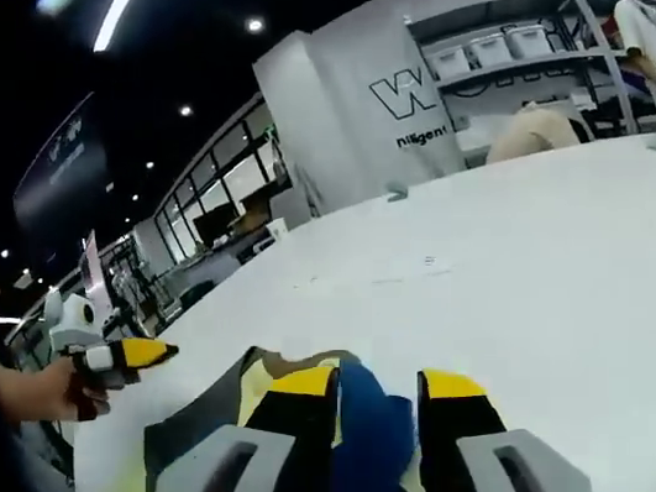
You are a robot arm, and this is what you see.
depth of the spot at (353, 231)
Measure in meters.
Its depth is about 0.715 meters.
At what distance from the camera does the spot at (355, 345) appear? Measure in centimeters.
25.3 centimeters from the camera.
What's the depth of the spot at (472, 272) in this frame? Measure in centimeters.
The depth is 29.0 centimeters.
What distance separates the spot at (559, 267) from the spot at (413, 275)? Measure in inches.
The distance is about 7.9 inches.
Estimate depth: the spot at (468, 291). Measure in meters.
0.259 meters or so.
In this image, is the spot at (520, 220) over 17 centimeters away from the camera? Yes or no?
Yes.
